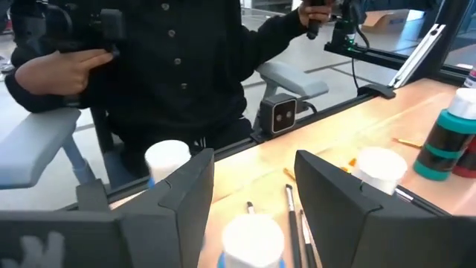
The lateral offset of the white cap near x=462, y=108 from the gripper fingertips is 8.1 inches right.
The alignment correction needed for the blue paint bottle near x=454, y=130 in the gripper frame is 8.1 inches right and 0.9 inches down.
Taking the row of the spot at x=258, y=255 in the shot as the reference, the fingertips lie above it.
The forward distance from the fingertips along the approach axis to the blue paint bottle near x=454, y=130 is 5.1 inches.
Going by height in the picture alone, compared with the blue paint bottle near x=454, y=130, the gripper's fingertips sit lower.
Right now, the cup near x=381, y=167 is 3.3 inches from the gripper tips.
